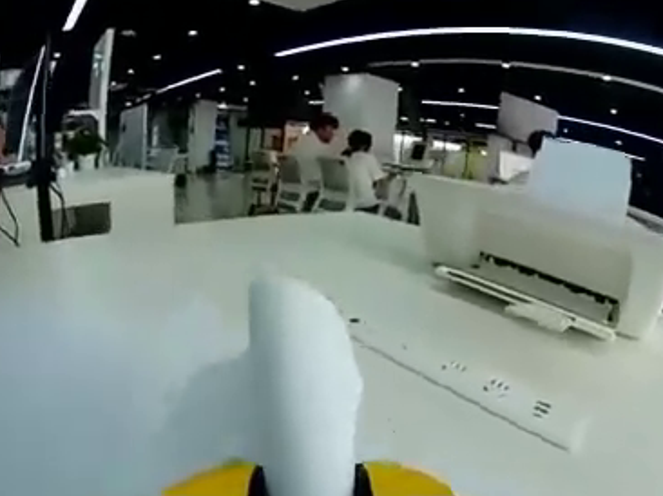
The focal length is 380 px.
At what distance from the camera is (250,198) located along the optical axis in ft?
15.987

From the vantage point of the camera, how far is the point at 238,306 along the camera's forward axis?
376 mm

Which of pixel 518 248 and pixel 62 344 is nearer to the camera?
pixel 62 344

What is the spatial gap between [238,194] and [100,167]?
2.152 meters

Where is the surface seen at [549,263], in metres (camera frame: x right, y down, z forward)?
(0.322, 0.014, 0.497)

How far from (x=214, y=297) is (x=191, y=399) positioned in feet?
0.588

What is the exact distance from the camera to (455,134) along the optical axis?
4952 millimetres

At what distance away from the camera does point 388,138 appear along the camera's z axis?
209.77 inches

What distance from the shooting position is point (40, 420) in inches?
6.62

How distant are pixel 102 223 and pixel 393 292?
71.18 inches

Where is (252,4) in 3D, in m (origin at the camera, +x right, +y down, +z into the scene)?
(-0.810, -2.744, 3.553)

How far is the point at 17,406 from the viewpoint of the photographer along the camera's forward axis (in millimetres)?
172

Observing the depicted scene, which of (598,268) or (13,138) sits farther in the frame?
(13,138)

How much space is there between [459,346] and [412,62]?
17.852 feet

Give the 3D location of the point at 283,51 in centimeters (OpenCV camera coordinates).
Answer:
(-61.4, -273.7, 474.8)

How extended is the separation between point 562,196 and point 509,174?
2.376 metres

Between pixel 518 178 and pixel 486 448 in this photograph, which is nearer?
pixel 486 448

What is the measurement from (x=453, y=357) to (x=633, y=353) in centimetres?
26.7

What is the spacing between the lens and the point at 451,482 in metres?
0.174

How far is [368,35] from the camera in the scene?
4.052 metres

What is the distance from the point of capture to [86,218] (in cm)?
167.8

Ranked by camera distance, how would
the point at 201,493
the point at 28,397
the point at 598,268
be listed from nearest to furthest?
1. the point at 201,493
2. the point at 28,397
3. the point at 598,268

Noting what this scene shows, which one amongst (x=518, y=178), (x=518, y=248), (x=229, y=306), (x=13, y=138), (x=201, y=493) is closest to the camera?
(x=201, y=493)
